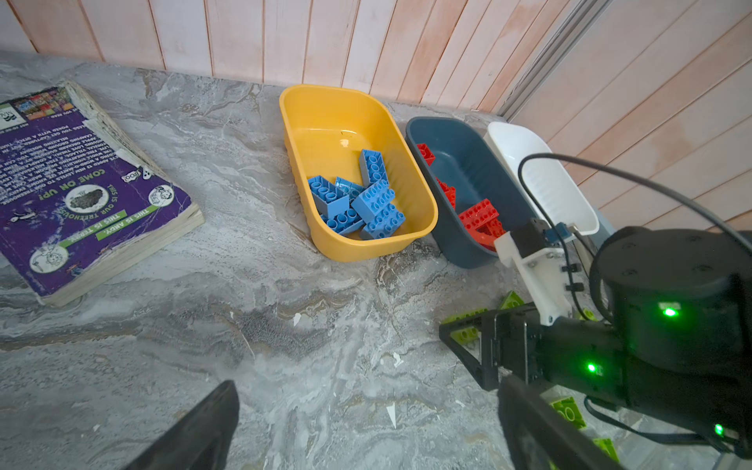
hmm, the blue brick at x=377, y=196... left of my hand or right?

right

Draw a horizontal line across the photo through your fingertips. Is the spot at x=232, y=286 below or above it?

above

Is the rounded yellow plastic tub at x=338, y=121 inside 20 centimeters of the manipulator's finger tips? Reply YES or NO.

NO

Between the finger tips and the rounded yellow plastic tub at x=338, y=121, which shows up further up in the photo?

the rounded yellow plastic tub at x=338, y=121

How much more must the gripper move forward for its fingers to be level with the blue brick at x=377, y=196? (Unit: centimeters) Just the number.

27.0

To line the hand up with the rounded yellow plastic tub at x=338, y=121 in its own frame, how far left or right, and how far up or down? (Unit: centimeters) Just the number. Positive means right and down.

(-4.4, -5.9)

